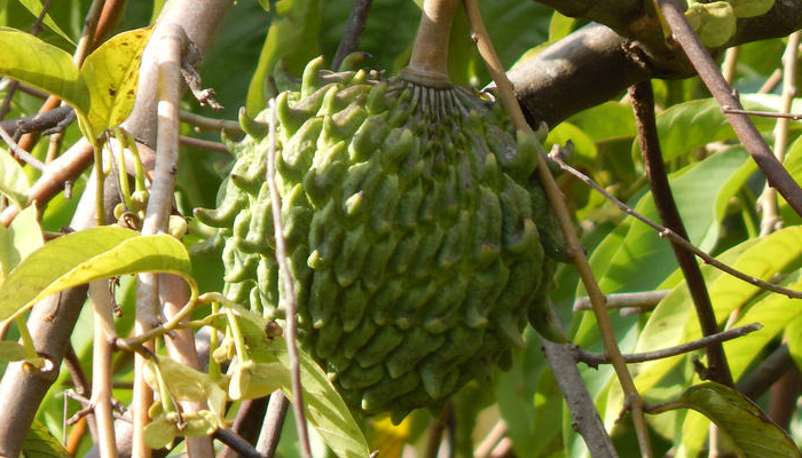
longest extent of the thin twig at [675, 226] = 10.8 centimetres
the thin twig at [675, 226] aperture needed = 0.6 centimetres
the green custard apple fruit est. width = 9.6 centimetres
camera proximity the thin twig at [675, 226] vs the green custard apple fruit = The green custard apple fruit
